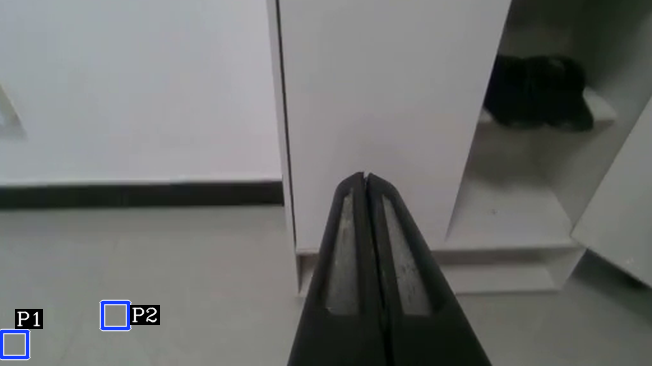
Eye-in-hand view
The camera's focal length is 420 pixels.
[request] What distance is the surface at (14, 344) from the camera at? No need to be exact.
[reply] About 80 centimeters
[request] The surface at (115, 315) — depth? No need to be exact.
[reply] About 84 centimeters
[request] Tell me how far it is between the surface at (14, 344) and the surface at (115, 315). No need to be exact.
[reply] About 18 centimeters
